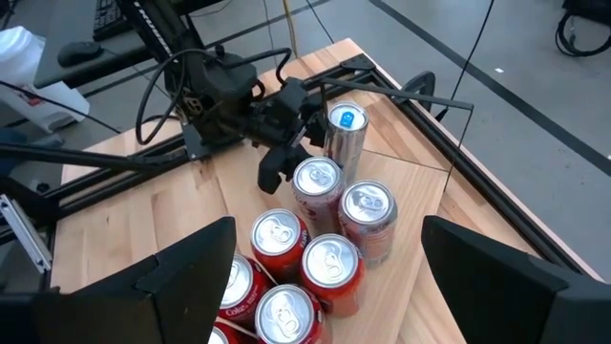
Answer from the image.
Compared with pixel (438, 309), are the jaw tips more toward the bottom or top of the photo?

top

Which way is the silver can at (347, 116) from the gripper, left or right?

right

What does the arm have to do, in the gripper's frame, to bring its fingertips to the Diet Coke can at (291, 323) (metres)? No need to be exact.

left 0.02 m, then down 0.17 m, then forward 0.11 m

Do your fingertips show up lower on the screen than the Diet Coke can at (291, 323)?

no

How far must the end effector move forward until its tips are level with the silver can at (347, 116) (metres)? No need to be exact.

0.30 m

